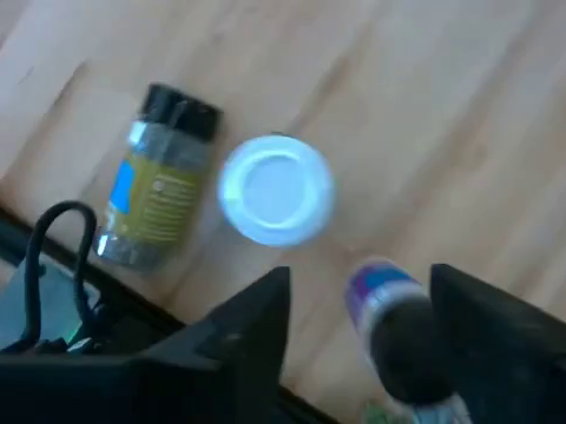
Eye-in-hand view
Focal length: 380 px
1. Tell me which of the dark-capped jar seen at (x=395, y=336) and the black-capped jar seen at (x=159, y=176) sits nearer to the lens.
The dark-capped jar is nearer.
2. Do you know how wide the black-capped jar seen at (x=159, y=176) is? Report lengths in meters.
0.047m, roughly.
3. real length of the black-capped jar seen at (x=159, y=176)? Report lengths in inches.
4.2in end to end.
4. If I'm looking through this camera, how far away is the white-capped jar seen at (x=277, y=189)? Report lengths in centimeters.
The depth is 15.3cm.
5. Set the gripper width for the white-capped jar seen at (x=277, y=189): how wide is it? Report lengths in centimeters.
4.7cm or so.
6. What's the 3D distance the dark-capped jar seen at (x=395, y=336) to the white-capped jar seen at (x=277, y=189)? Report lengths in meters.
Approximately 0.086m.
